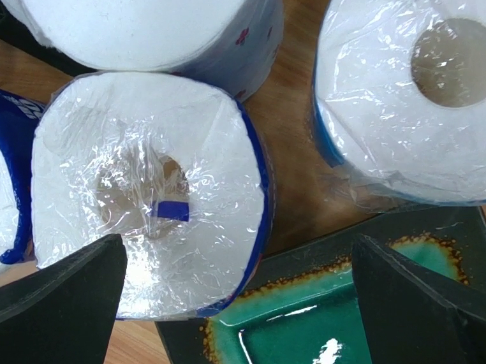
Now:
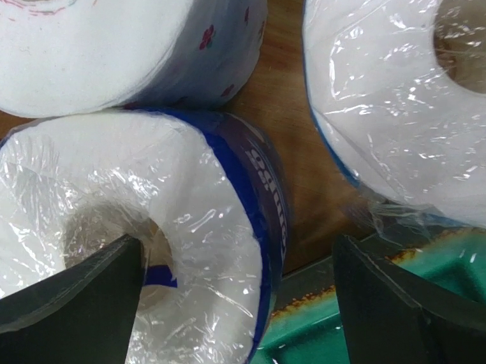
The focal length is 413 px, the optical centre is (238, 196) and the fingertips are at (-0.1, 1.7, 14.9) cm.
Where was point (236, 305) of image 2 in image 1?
[236, 240]
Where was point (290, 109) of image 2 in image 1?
[289, 120]
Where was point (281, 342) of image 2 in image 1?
[249, 323]
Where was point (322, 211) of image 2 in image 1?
[302, 211]
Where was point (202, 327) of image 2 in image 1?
[204, 256]
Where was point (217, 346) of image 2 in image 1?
[215, 271]
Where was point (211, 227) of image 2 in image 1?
[226, 174]
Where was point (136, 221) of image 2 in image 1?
[161, 163]
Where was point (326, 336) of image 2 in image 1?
[291, 321]
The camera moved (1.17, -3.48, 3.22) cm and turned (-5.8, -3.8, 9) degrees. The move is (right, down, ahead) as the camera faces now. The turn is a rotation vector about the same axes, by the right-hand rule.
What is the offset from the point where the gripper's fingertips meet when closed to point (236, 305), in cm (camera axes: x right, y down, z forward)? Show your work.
In image 1: (236, 240)
Lens distortion: small
Without the rotation = (236, 240) rotated by (5.8, 3.8, -9) degrees = (267, 196)
Shift in y = 196 - 305 = -109 px
Pixels from centre = 196 - 196 = 0 px
Depth = (focal length · move down - pixels from centre · move ahead) / shift = (413 · (-3.48) - 0 · 3.22) / (-109) = (-1437.24 - 0) / (-109) = -1437.24 / (-109) = 13.2 cm
Right of the camera = (x - centre x) · depth / focal length = (236 - 238) · 13.2 / 413 = -0.1 cm
Down from the camera = (y - centre y) · depth / focal length = (305 - 196) · 13.2 / 413 = 3.5 cm
From the fingertips = (right, down, depth) - fingertips = (-0.1, 3.5, 13.2) - (-0.1, 1.7, 14.9) = (0.0, 1.8, -1.7) cm
Between the fingers? yes
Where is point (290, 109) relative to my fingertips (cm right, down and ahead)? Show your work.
In image 1: (289, 120)
Lens distortion: small
Without the rotation = (289, 120) rotated by (5.8, 3.8, -9) degrees = (302, 65)
Shift in y = 65 - 109 = -44 px
Pixels from centre = 65 - 196 = -131 px
Depth = (focal length · move down - pixels from centre · move ahead) / shift = (413 · (-3.48) - (-131) · 3.22) / (-44) = (-1437.24 - (-421.82)) / (-44) = -1015.42 / (-44) = 23.1 cm
Right of the camera = (x - centre x) · depth / focal length = (290 - 238) · 23.1 / 413 = 2.9 cm
Down from the camera = (y - centre y) · depth / focal length = (109 - 196) · 23.1 / 413 = -4.9 cm
From the fingertips = (right, down, depth) - fingertips = (2.9, -4.9, 23.1) - (-0.1, 1.7, 14.9) = (3.0, -6.6, 8.2) cm
Between the fingers? no
